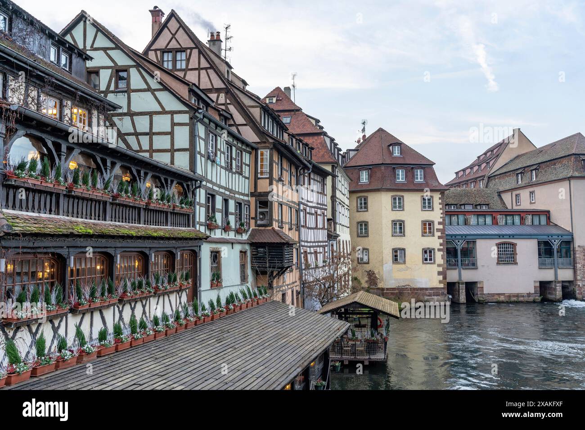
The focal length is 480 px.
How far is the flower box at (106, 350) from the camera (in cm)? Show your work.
Edges: (97, 351), (115, 349)
True span ≈ 38.6 cm
Span in the image = √((115 - 97)² + (351 - 349)²) = 18 px
Depth = focal length · true span / span in the image = 480 · 38.6 / 18 = 1029.3 cm
